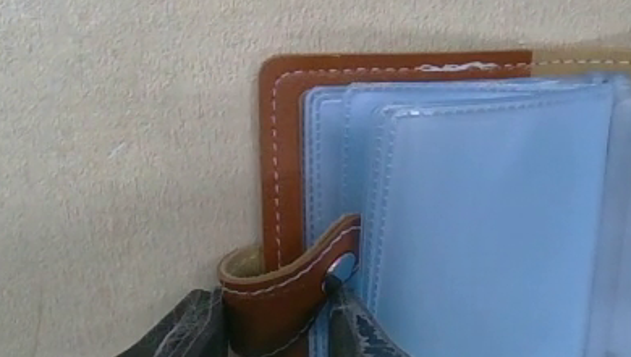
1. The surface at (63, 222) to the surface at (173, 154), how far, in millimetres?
Approximately 28 millimetres
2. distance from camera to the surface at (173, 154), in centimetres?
Approximately 14.6 centimetres
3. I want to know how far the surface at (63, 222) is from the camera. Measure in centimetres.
Approximately 14.6 centimetres
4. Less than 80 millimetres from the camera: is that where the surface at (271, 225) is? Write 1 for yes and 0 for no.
0
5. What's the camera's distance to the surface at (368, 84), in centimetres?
Approximately 14.6 centimetres
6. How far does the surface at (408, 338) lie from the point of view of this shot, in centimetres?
Approximately 14.4 centimetres
